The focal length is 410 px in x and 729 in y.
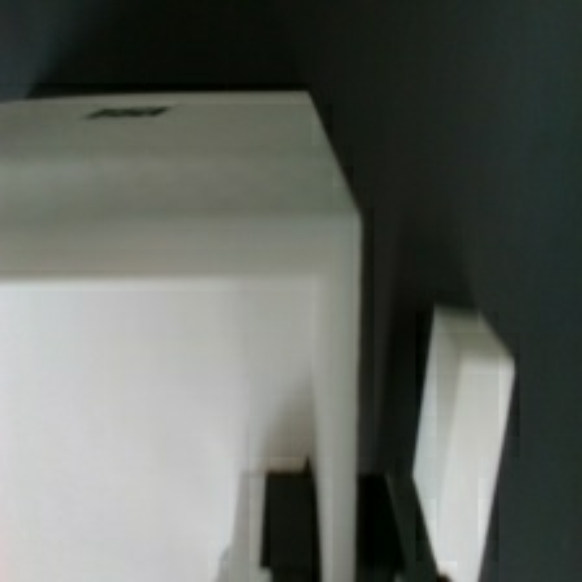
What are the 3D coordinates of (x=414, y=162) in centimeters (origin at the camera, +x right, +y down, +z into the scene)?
(5.1, -3.0, 17.7)

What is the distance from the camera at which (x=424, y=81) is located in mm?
172

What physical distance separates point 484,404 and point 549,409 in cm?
5.1

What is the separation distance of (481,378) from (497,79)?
2.77 inches

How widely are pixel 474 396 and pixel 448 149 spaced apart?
60 millimetres

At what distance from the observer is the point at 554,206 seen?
0.181 metres

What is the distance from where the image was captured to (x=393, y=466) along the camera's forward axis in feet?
0.654

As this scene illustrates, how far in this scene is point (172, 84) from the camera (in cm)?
16.9

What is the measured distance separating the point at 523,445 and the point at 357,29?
0.138m

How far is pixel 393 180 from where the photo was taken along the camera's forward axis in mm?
178

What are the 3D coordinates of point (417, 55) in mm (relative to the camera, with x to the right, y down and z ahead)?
(50, -54, 170)

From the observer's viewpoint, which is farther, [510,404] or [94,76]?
[510,404]

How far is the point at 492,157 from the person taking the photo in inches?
6.97

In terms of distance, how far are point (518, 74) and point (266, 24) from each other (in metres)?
0.105

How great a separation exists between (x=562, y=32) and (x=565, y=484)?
0.123 meters

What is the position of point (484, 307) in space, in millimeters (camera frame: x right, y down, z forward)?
(86, 5, 188)

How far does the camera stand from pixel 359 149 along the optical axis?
0.575 feet

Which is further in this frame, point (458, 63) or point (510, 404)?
point (510, 404)

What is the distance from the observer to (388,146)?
0.576 feet

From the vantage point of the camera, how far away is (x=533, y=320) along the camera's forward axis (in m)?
0.190
